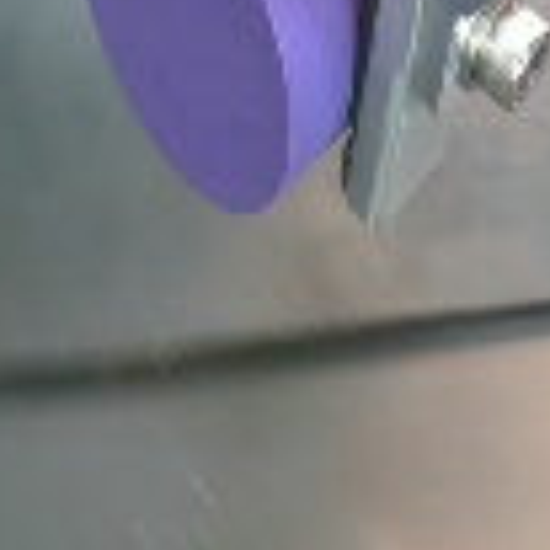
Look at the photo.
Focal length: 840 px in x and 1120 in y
Query: At what distance from the camera does the point at (184, 66) appear?
Result: 0.136 m.
Query: Let me know the depth of the point at (317, 360).
Result: 0.332 m.
Query: Depth to the point at (141, 275), please.
Result: 0.314 m.
Query: What's the spatial distance between the point at (483, 403) and the point at (141, 275)?
Result: 0.135 m.
Query: Depth reading at the point at (509, 178)?
Result: 0.335 m.
Query: From the camera, how far is the point at (61, 184)?
Result: 0.307 m.
Query: I'd like to know the distance between the point at (184, 66) and the point at (125, 440).
Result: 0.191 m.
Query: More than 0.1 m between the camera and the point at (483, 403)? True or false?
Result: True.
